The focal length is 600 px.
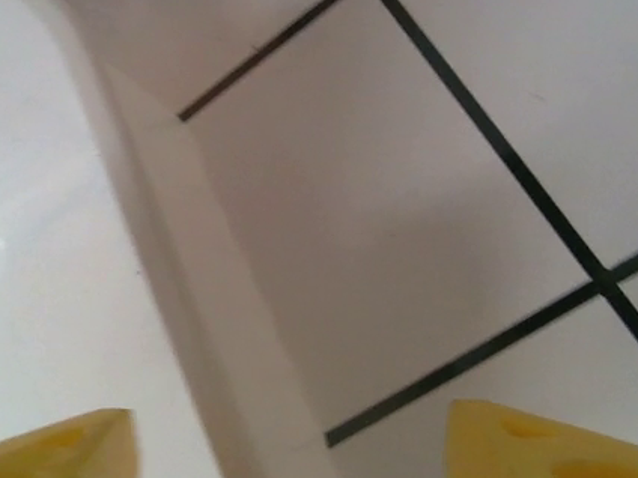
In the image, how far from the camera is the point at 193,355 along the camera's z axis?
16.8 cm

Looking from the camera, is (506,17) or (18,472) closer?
(18,472)

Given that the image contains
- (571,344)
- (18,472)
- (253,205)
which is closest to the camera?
(18,472)

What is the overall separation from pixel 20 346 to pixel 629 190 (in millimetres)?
180

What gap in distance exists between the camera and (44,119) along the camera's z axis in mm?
192

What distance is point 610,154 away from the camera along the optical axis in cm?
13.9

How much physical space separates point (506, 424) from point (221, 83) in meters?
0.126

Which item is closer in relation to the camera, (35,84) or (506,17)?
(506,17)

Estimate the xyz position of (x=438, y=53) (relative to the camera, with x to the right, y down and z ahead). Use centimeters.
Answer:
(3.0, -4.8, 15.3)

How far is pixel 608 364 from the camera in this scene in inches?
5.34

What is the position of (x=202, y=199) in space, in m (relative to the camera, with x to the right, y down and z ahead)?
(-0.034, -0.012, 0.171)

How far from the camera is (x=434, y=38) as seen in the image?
6.05 inches

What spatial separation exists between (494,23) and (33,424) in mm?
178

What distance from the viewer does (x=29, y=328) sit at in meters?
0.187

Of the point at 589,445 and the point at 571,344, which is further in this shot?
the point at 571,344

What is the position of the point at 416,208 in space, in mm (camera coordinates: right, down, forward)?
(24, -8, 151)

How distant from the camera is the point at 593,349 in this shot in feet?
0.449

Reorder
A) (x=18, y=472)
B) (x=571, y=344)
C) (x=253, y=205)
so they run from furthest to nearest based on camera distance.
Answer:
(x=253, y=205) > (x=571, y=344) > (x=18, y=472)

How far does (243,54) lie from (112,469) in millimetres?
125

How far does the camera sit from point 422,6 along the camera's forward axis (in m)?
0.155

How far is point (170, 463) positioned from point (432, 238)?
0.315 ft

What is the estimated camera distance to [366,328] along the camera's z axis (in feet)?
0.502

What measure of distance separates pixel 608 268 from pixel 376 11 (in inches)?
3.40
